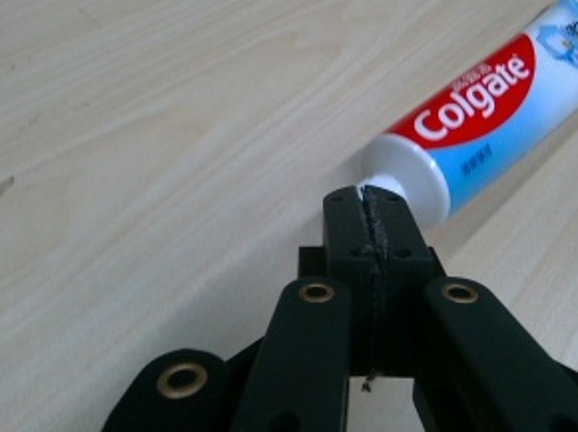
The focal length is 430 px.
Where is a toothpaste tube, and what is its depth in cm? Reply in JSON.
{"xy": [465, 136], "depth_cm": 14.6}
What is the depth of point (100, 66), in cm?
19.0
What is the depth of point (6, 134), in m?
0.167
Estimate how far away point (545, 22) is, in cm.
19.9
